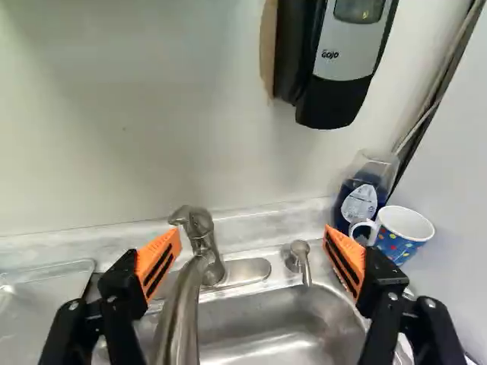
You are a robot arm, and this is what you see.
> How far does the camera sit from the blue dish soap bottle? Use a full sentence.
The blue dish soap bottle has a depth from the camera of 35.9 centimeters.
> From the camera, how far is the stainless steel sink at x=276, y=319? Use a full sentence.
The estimated depth of the stainless steel sink at x=276, y=319 from the camera is 43.4 centimeters.
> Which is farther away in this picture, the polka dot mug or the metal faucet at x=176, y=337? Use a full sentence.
Comparing how far the polka dot mug and the metal faucet at x=176, y=337 are from the camera, the farther is the polka dot mug.
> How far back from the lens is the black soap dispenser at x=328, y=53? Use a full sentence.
Relative to the camera, the black soap dispenser at x=328, y=53 sits at a depth of 19.8 centimeters.
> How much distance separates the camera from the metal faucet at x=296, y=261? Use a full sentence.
The metal faucet at x=296, y=261 appears at a camera distance of 40.7 centimeters.
